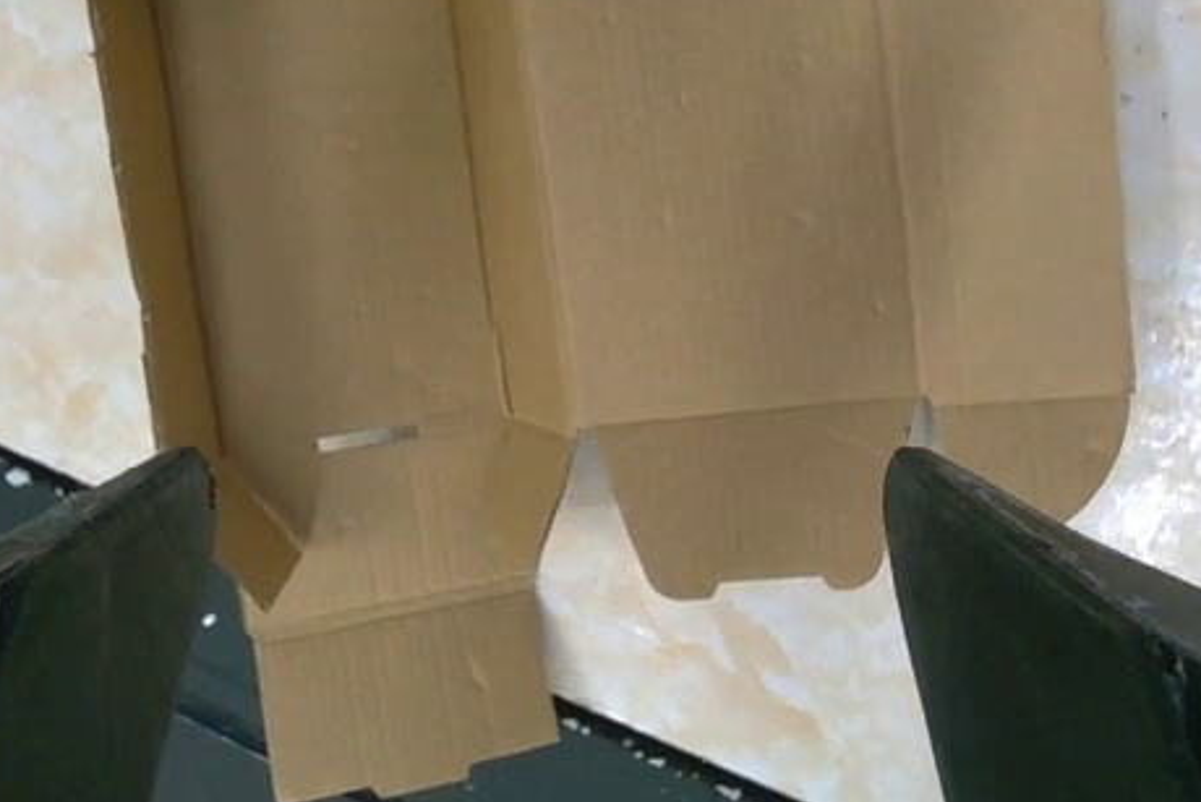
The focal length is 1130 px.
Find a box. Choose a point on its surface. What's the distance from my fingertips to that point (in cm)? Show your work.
Where the fingertips would meet: at (547, 464), depth ≈ 14.9 cm
Box: at (612, 92), depth ≈ 29.6 cm
Forward = object depth − fingertip depth = 29.6 − 14.9 = 14.7 cm
Right of the fingertips ≈ 1.3 cm
Down from the fingertips ≈ -7.7 cm
Distance = √(forward² + right² + down²) = √(14.7² + 1.3² + (-7.7)²) = 16.6 cm
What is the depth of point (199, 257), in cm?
34.7
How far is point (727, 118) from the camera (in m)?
0.296
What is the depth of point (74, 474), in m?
0.421
